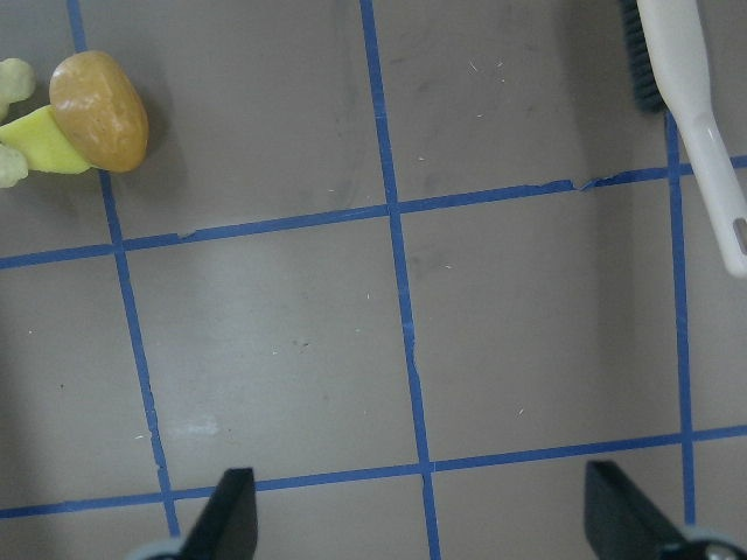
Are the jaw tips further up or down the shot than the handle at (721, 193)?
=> down
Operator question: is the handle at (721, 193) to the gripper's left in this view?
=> no
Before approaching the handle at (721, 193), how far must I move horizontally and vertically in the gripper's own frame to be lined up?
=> right by 0.230 metres / up by 0.097 metres
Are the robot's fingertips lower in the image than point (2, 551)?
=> no
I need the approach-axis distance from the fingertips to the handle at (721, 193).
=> approx. 0.234 metres
